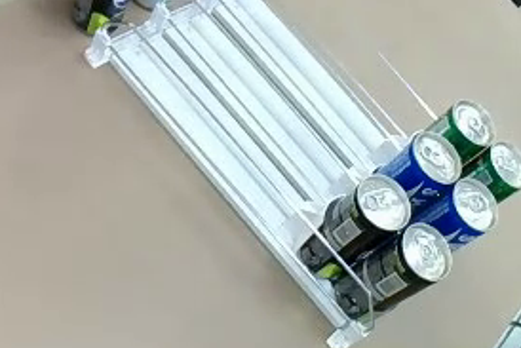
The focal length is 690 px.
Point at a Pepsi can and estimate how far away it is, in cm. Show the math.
Pixel: (426, 166)
Opposite edges: (405, 149), (448, 192)
Span in the image = √((448 - 405)² + (192 - 149)²) = 61 px
Physical span ≈ 5.5 cm
Depth = focal length · physical span / span in the image = 690 · 5.5 / 61 = 62.2 cm
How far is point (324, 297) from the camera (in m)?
0.65
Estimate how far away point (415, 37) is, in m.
0.88
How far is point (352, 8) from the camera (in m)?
0.84
